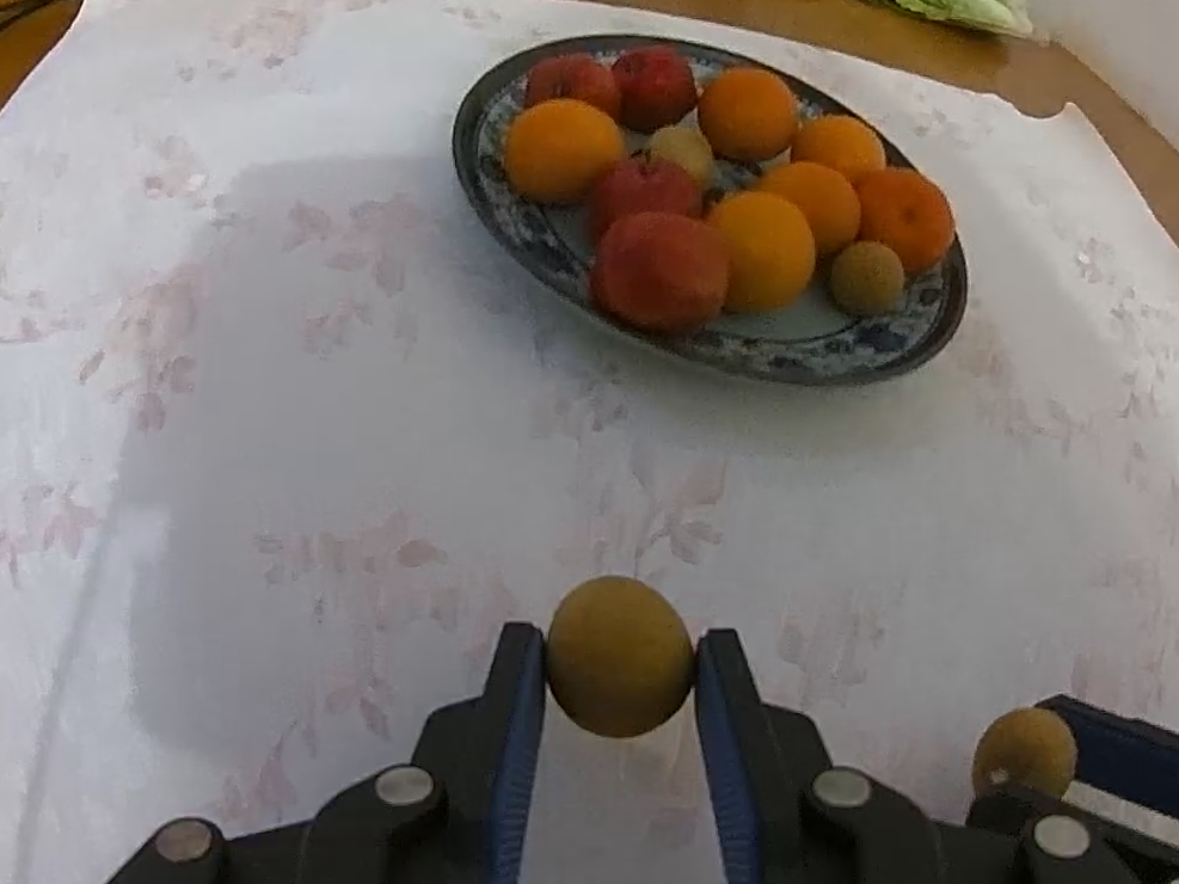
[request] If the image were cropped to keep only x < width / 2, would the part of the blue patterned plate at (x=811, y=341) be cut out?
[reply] yes
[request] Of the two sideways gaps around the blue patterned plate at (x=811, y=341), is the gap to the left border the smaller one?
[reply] no
